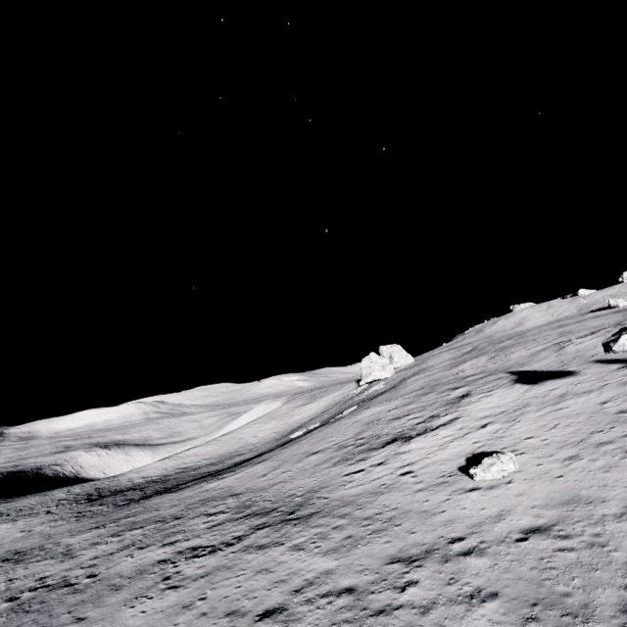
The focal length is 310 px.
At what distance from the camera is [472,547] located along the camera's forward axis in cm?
961

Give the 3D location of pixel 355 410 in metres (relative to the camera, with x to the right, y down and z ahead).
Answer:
(4.80, 11.24, 36.16)

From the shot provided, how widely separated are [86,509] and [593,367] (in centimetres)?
5122

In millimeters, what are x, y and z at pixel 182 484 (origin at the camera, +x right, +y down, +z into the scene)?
(-15540, 20313, 37250)

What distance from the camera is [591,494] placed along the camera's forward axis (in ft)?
32.9

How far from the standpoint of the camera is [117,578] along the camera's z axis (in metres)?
15.1

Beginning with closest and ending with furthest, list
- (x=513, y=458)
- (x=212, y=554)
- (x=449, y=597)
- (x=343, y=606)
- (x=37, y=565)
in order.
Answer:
(x=449, y=597) → (x=343, y=606) → (x=513, y=458) → (x=212, y=554) → (x=37, y=565)

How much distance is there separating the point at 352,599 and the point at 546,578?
203 inches

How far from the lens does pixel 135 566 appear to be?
622 inches

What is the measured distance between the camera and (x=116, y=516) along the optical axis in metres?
28.4

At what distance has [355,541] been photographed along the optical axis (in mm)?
11938

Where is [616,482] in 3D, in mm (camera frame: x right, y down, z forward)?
(9800, 5462, 10133)

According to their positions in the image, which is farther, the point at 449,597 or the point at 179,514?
the point at 179,514

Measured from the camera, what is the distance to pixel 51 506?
4303cm

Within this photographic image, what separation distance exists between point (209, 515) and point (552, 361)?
28.5m

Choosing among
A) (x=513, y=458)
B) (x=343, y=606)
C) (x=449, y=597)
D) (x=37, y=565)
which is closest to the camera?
(x=449, y=597)

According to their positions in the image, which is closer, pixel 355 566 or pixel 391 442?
pixel 355 566

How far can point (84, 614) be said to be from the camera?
12750 mm

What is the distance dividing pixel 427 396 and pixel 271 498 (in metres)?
16.7

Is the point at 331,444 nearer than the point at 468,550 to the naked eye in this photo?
No

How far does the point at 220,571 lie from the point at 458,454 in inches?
478

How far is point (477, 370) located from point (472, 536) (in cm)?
2514

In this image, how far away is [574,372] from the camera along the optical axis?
21.1m
